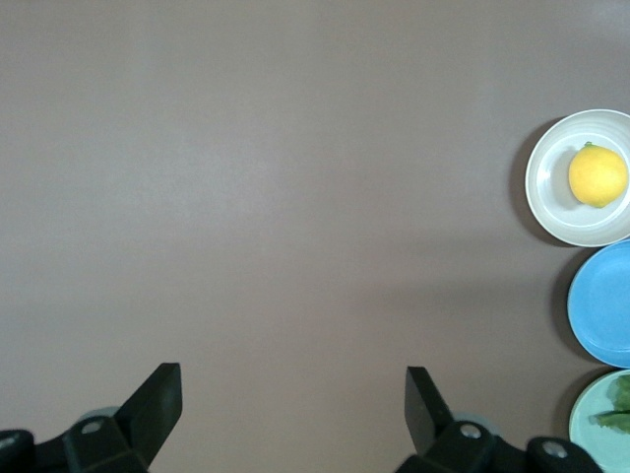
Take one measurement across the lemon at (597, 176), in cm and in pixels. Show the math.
Physical size ≈ 7.6 cm
Edge pixels: (588, 204), (607, 149)
Size in pixels = sqrt((607 - 588)^2 + (204 - 149)^2) = 58 px
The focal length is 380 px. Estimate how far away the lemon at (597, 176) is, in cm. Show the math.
Distance from the camera = focal length * physical size / size in pixels = 380 * 7.6 / 58 = 49.8 cm
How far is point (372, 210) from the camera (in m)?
0.586
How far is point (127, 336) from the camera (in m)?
0.615
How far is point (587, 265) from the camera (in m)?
0.568
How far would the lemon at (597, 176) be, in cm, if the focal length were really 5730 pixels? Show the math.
Distance from the camera = focal length * physical size / size in pixels = 5730 * 7.6 / 58 = 750.8 cm
